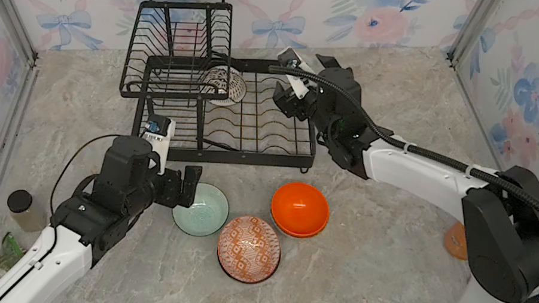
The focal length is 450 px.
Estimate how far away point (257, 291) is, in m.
0.842
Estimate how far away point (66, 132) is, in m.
1.068
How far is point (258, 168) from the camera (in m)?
1.004
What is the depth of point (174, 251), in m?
0.887
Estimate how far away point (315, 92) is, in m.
0.799
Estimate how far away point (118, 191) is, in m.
0.602
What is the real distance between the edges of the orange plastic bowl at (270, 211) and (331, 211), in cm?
12.5
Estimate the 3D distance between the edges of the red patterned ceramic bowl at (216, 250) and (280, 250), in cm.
11.9
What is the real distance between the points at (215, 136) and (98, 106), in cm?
30.8
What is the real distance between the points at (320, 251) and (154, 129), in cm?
44.0
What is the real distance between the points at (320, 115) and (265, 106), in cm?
36.4
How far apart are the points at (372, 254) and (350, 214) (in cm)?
9.0
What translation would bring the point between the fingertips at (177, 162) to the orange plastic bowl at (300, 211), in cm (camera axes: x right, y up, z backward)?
23.9, -10.7, -7.2
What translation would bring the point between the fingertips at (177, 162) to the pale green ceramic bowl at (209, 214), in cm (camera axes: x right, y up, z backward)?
5.5, -12.0, -10.1
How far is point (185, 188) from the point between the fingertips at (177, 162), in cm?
9.6
